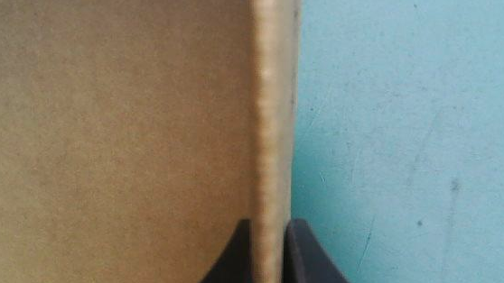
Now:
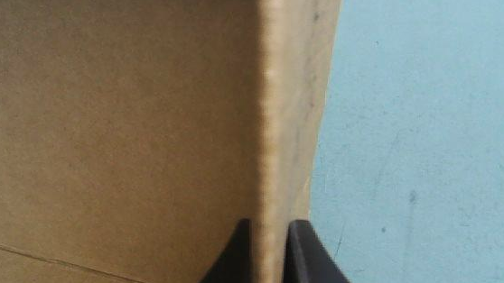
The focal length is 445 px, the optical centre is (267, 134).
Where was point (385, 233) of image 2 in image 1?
[421, 227]
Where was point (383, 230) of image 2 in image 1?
[419, 223]
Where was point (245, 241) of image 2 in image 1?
on the gripper
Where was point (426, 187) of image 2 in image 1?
[472, 173]
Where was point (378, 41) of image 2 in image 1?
[415, 4]
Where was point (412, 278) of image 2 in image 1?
[453, 278]
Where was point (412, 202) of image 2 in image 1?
[454, 191]
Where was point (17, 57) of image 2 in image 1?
out of view
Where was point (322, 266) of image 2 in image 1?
on the gripper
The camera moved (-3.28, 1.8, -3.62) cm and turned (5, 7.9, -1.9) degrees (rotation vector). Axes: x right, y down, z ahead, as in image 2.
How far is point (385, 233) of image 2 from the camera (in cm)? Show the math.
In image 1: (421, 227)
Lens distortion: small
Without the rotation = (421, 227) rotated by (-5, -7.9, 1.9) degrees = (354, 268)
Disparity in y = 268 - 233 = 35 px
Pixels from centre = 268 - 134 = 134 px
Depth = (focal length × move down - pixels from centre × move ahead) / disparity = (445 × 1.8 - 134 × (-3.62)) / 35 = (801 - (-485.08)) / 35 = 1286.08 / 35 = 36.7 cm
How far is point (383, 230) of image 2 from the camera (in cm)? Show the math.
In image 1: (419, 223)
Lens distortion: small
Without the rotation = (419, 223) rotated by (-5, -7.9, 1.9) degrees = (352, 264)
Disparity in y = 264 - 230 = 34 px
Pixels from centre = 264 - 134 = 130 px
Depth = (focal length × move down - pixels from centre × move ahead) / disparity = (445 × 1.8 - 130 × (-3.62)) / 34 = (801 - (-470.6)) / 34 = 1271.6 / 34 = 37.4 cm
